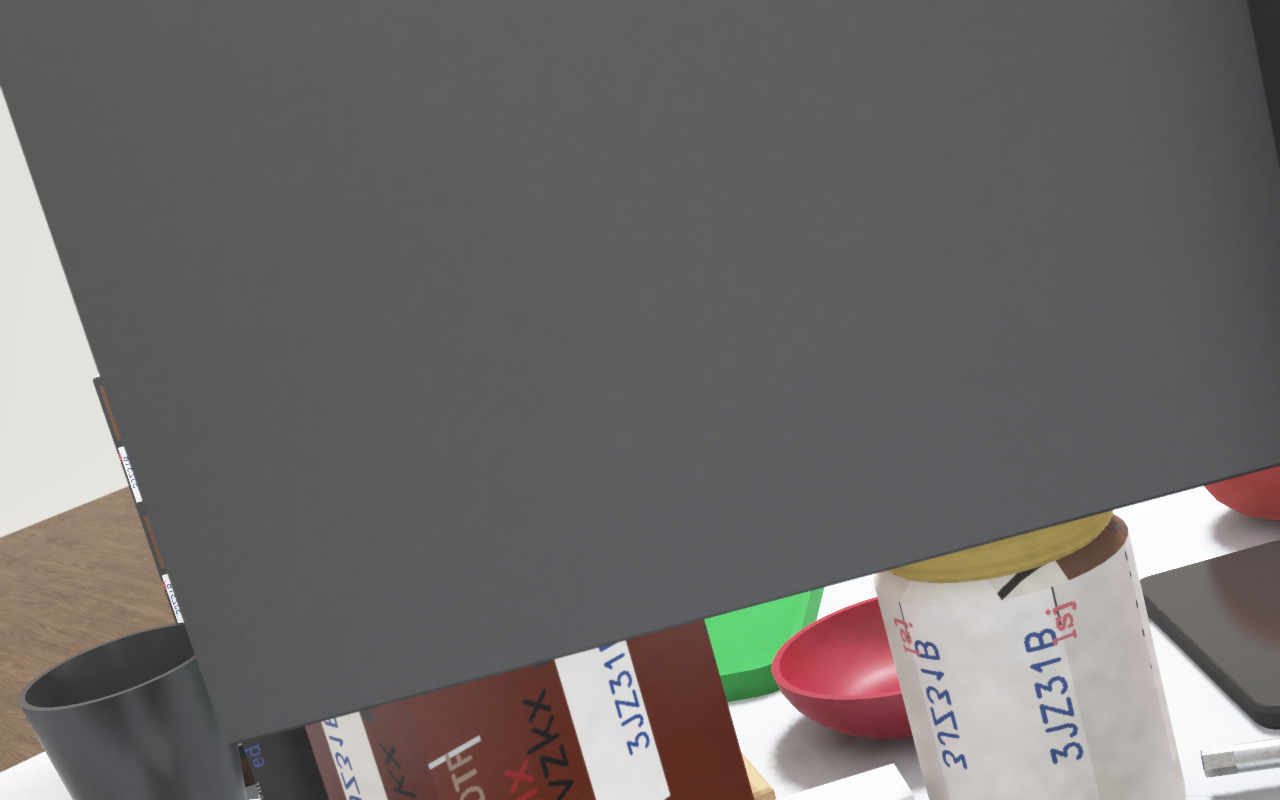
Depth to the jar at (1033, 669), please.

21.6 inches

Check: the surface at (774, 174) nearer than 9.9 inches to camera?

No

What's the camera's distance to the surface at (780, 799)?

24.0 inches

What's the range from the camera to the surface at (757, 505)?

16.7 inches

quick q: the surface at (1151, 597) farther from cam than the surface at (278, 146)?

Yes

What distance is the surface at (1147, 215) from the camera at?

16.3 inches

